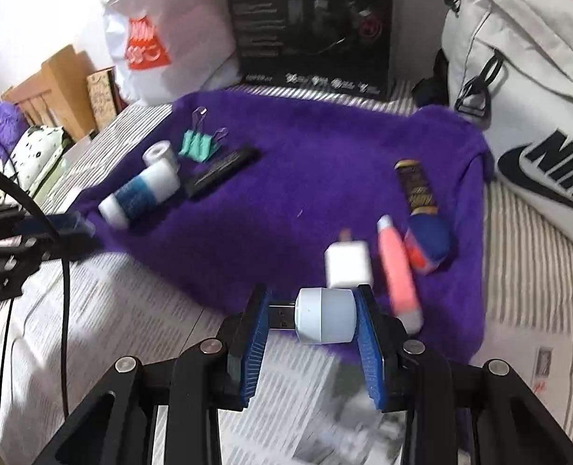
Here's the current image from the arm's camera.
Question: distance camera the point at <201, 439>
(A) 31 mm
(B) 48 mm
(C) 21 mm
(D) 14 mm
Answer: B

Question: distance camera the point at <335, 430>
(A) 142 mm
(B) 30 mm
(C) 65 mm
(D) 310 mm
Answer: A

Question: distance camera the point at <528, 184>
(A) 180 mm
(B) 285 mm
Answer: A

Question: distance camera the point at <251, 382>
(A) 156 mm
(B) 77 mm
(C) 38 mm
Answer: B

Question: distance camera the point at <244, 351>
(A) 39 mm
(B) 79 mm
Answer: B

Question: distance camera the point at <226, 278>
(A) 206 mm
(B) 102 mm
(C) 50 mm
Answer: A

